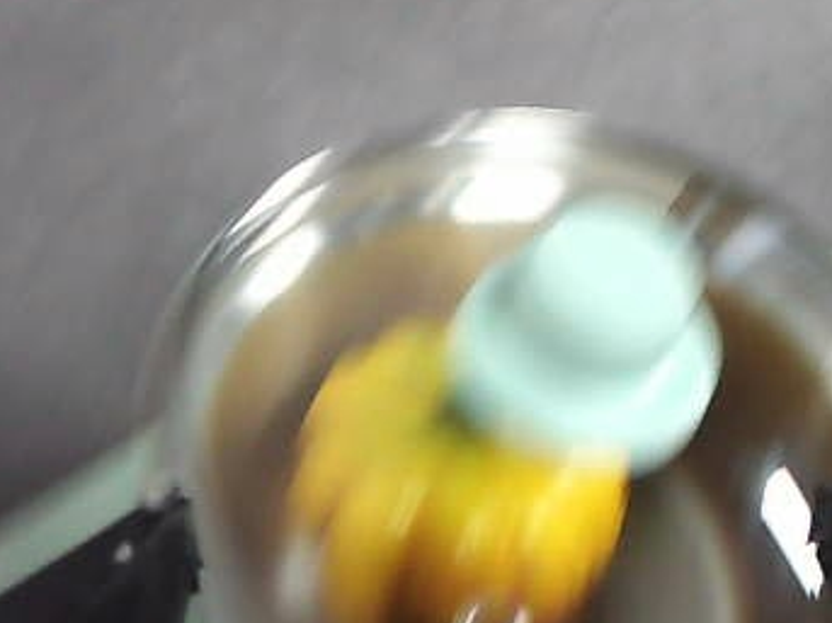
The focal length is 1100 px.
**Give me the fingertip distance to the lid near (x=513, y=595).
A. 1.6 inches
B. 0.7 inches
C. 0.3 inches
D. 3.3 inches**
D

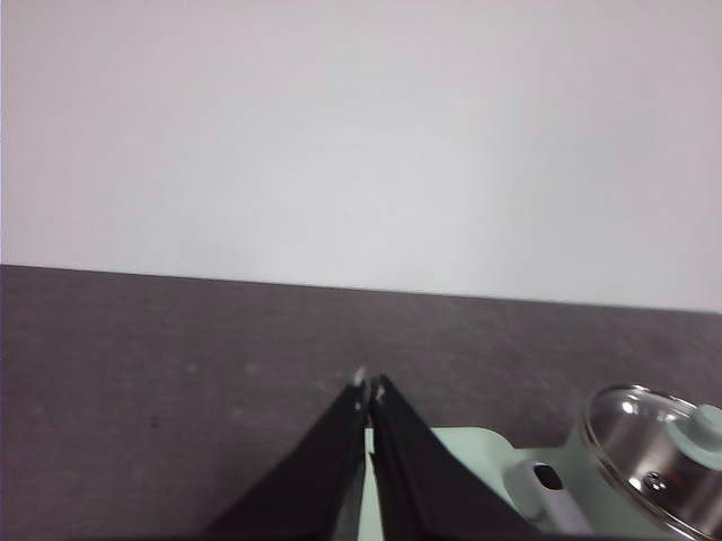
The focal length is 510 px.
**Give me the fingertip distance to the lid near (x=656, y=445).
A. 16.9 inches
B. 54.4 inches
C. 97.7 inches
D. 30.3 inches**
A

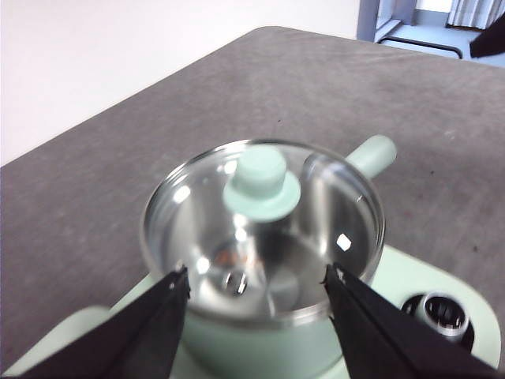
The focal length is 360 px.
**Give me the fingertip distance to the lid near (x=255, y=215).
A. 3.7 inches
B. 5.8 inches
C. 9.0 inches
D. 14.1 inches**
A

